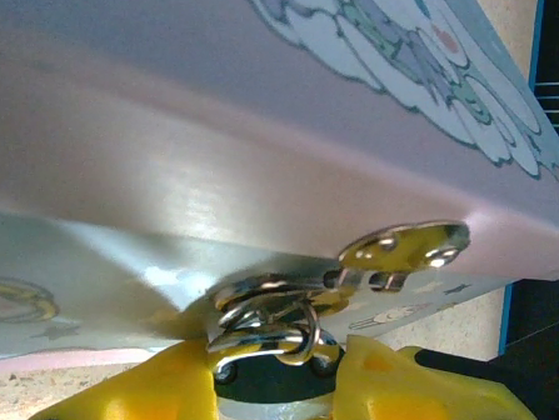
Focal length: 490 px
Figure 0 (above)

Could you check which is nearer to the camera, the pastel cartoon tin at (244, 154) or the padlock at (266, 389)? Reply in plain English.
Measured from the camera, the closer of the pastel cartoon tin at (244, 154) and the padlock at (266, 389) is the pastel cartoon tin.
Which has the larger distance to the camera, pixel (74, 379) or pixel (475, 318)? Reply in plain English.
Of pixel (74, 379) and pixel (475, 318), the one with the larger depth is pixel (475, 318).
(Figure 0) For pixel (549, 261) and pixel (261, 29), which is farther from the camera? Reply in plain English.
Of pixel (549, 261) and pixel (261, 29), the one sitting further away is pixel (549, 261).
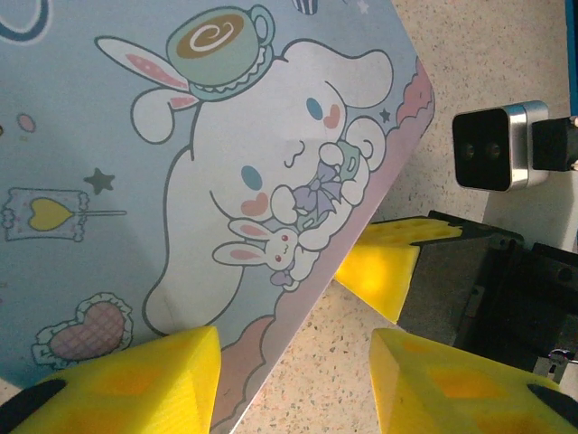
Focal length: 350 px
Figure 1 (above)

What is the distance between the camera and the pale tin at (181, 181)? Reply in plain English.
The pale tin at (181, 181) lies at roughly 0.091m from the camera.
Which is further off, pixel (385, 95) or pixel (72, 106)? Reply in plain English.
From the camera's viewpoint, the farther of pixel (385, 95) and pixel (72, 106) is pixel (385, 95).
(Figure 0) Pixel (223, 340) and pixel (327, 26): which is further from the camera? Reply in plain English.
As for pixel (223, 340) and pixel (327, 26), the farther away is pixel (223, 340).
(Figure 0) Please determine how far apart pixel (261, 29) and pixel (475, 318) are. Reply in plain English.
The actual distance between pixel (261, 29) and pixel (475, 318) is close to 0.532m.
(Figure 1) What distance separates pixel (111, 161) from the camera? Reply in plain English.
Relative to the camera, pixel (111, 161) sits at a depth of 0.081m.
